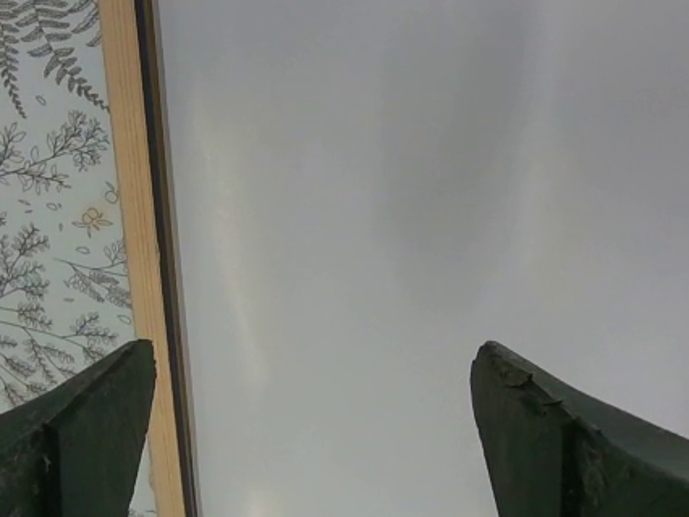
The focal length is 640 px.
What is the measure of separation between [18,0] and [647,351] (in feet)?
0.96

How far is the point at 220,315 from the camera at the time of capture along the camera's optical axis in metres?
0.28

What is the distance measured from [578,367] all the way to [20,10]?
10.76 inches

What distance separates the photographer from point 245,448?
0.30m

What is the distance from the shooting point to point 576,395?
11.0cm

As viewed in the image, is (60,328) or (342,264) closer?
(342,264)

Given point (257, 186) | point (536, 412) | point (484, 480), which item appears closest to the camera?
point (536, 412)

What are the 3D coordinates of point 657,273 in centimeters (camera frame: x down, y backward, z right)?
(0.6, -24.7, 12.0)

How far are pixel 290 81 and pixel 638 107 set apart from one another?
0.421 feet

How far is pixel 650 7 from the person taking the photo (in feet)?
0.73

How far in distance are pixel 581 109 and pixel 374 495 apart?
0.626 ft

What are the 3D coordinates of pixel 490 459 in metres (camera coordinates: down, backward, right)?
(0.043, -0.135, 0.031)

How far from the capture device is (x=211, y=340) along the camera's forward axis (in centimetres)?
28.7

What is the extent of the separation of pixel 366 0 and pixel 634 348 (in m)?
0.17

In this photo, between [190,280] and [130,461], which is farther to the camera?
[190,280]

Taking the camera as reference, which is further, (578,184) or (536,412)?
(578,184)

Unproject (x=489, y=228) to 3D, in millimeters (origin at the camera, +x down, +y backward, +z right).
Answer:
(-12, -253, 57)

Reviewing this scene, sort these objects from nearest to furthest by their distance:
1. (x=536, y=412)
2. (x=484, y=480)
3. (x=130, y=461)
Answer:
1. (x=536, y=412)
2. (x=130, y=461)
3. (x=484, y=480)

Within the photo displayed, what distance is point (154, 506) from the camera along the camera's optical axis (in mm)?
321

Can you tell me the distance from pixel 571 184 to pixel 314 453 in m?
0.16

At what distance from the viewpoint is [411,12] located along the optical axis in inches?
9.27

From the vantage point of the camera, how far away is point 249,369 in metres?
0.29

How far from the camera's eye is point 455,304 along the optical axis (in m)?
0.26
